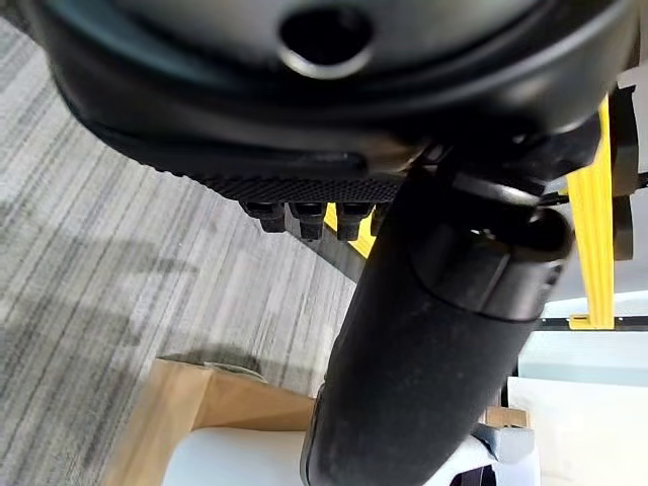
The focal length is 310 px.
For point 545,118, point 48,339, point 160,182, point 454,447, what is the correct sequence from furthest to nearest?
point 160,182, point 48,339, point 454,447, point 545,118

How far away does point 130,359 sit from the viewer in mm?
446

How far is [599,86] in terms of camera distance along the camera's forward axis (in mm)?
47

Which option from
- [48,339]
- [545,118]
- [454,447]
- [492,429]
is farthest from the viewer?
[48,339]

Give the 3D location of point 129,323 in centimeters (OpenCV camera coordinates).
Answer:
(-30.6, 10.1, 45.1)

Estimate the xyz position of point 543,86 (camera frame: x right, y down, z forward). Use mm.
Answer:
(31, -25, 46)

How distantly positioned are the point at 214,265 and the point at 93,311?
0.19 meters

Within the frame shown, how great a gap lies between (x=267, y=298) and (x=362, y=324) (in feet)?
2.00

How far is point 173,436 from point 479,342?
1.373 feet

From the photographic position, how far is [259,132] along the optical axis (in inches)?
2.10

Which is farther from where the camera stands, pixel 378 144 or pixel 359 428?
pixel 359 428

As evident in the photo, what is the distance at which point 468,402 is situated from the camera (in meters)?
0.07

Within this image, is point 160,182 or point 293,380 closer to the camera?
point 160,182

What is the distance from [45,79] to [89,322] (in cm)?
34.2

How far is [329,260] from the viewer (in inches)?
33.51

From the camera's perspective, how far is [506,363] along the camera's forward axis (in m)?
0.07

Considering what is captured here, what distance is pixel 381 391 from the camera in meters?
0.07

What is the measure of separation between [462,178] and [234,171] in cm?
4.6

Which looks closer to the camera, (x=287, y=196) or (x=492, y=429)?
(x=287, y=196)

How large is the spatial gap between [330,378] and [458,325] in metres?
0.04

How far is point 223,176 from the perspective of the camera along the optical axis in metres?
0.07

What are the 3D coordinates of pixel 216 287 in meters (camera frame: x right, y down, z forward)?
(-0.223, 0.059, 0.565)

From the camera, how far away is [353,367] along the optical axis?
0.256 ft
